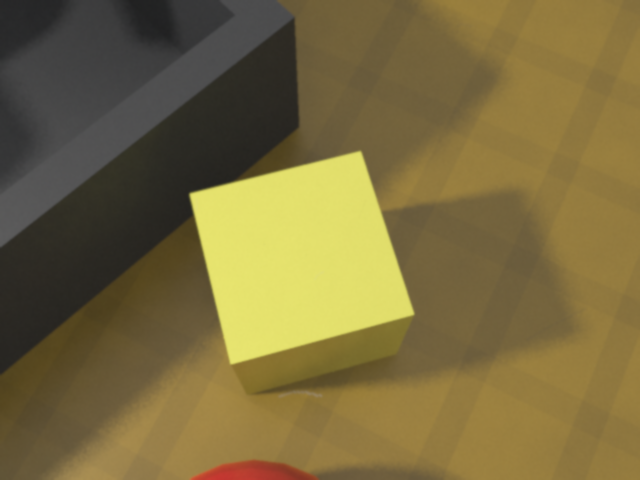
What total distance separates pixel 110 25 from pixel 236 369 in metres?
0.177

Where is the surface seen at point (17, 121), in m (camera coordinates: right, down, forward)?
(-0.125, -0.049, 0.324)

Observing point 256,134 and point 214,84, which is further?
point 256,134

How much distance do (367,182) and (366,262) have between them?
0.090 feet

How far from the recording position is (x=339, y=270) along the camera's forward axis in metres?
0.245

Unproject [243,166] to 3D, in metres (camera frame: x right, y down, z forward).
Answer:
(-0.031, -0.029, 0.314)

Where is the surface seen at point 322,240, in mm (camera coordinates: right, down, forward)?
(1, 0, 248)

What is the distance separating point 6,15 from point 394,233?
0.194 metres

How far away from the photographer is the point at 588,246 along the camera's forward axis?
12.16 inches

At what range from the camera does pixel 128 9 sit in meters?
0.343

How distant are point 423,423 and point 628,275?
100 mm

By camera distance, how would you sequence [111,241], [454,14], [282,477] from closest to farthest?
1. [282,477]
2. [111,241]
3. [454,14]

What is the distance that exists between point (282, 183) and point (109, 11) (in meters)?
0.144

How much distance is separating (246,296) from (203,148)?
0.210 feet

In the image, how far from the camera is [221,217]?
9.87 inches

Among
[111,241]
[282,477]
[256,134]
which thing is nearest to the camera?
[282,477]

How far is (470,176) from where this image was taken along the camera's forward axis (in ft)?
1.047

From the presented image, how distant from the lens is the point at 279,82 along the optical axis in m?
0.283

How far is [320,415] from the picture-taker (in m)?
0.286

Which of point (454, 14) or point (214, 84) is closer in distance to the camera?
point (214, 84)

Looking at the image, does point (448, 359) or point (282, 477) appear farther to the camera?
point (448, 359)

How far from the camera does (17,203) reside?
0.765 ft

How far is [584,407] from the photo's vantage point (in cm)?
28.7
